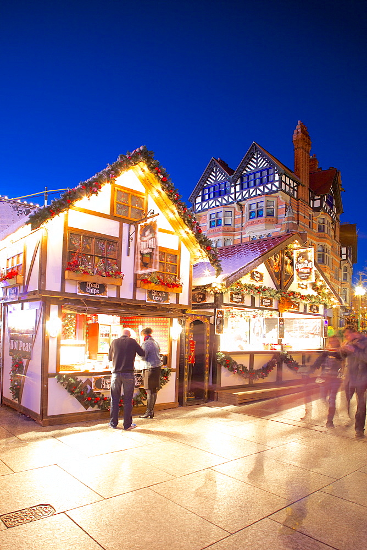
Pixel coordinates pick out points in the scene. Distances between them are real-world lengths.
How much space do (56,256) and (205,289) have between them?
5.24 meters

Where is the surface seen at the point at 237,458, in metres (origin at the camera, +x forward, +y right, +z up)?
(6.71, 0.88, -2.98)

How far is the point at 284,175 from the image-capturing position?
3747cm

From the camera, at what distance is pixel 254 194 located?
38938 millimetres

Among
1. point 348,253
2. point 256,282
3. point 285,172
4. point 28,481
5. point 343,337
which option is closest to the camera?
point 28,481

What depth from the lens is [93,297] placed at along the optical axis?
9.45 m

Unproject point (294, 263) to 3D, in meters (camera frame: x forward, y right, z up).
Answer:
(15.74, 4.21, 0.45)

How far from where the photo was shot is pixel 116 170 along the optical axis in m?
9.55

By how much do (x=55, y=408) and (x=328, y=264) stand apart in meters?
38.3

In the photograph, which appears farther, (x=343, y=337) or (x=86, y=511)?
(x=343, y=337)

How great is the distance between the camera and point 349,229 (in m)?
56.9

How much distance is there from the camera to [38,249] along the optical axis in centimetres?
907

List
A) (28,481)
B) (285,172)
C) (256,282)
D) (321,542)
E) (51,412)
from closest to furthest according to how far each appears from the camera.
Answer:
(321,542) < (28,481) < (51,412) < (256,282) < (285,172)

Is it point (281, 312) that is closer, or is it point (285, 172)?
point (281, 312)

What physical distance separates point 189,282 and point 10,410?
5.57 metres

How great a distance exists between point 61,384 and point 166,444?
2.71m

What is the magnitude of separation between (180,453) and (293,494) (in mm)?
2157

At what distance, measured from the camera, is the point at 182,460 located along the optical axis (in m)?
6.51

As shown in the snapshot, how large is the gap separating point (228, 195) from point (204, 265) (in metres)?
27.9

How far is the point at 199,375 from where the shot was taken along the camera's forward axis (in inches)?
477

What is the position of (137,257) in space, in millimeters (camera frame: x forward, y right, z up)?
(10297, -1141, 444)

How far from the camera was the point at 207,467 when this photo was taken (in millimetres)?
6211

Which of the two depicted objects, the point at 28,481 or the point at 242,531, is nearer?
the point at 242,531
